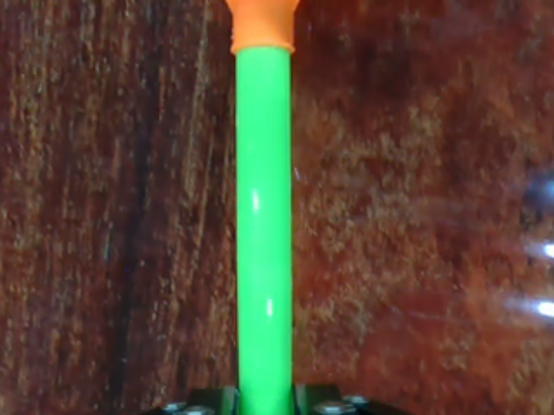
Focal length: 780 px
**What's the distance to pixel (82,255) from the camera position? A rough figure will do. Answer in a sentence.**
Pixel (82,255) lies at roughly 36cm from the camera.

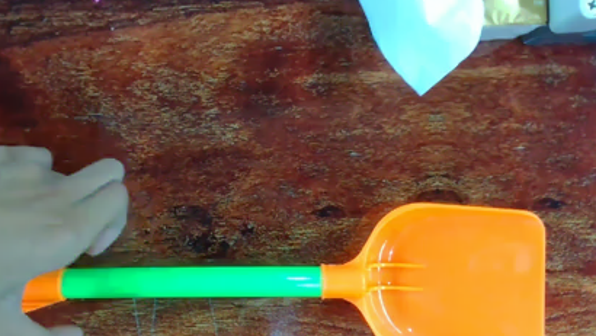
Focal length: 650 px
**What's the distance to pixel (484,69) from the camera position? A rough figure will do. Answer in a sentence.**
Pixel (484,69) lies at roughly 46cm from the camera.

